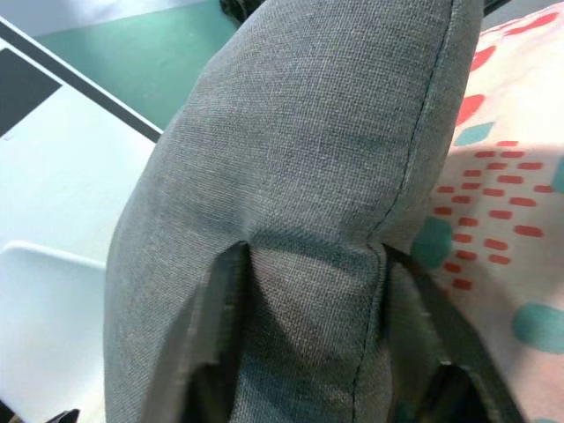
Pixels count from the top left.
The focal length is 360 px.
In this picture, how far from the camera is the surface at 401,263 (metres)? 0.093 metres
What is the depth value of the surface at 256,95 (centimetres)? 10.8 centimetres
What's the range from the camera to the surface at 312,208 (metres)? 0.089 metres
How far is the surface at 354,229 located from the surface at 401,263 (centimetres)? 1.7 centimetres
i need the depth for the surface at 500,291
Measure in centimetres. 13.0 centimetres
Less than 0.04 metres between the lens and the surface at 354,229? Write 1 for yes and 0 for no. 0
